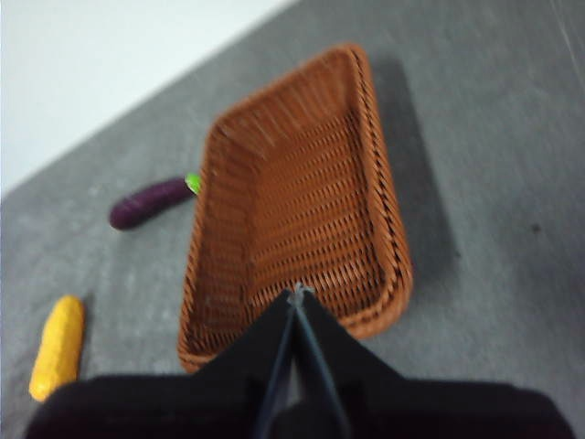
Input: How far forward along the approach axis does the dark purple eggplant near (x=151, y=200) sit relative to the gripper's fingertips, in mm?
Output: ~377 millimetres
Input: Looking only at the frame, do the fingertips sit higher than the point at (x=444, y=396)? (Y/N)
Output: Y
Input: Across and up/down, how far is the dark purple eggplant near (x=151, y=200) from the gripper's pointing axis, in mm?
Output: Left 186 millimetres, down 95 millimetres
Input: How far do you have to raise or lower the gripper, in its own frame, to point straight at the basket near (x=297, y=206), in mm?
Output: Down 60 millimetres
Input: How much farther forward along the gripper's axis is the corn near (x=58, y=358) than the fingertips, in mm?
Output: ~254 millimetres
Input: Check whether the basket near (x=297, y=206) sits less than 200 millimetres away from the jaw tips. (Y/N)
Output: N
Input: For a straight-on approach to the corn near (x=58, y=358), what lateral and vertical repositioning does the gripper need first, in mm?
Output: Left 265 millimetres, down 237 millimetres
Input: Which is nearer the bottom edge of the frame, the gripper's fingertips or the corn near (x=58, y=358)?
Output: The corn near (x=58, y=358)
